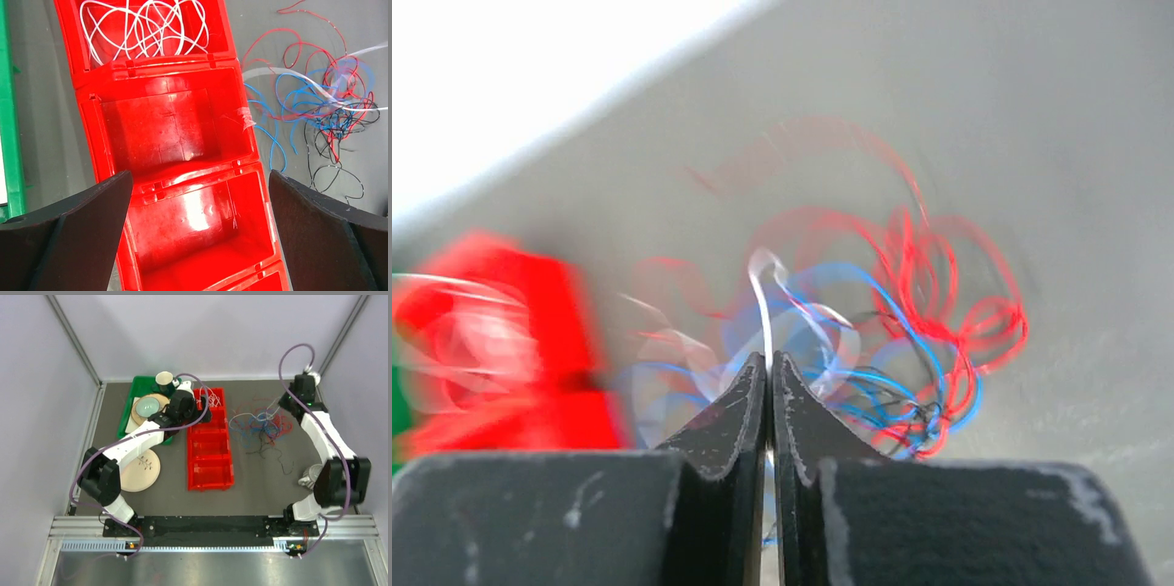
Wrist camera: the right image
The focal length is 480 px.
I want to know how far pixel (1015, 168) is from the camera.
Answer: It's roughly 29 centimetres from the lens.
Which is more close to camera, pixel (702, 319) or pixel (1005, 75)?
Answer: Pixel (1005, 75) is closer to the camera.
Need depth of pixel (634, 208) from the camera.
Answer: Looks like 38 centimetres.
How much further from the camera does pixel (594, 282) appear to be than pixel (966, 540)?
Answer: Pixel (594, 282) sits 36 centimetres further back.
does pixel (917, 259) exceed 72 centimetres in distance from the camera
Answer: No.
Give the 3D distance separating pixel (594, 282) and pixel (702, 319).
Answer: Somewhere around 10 centimetres.
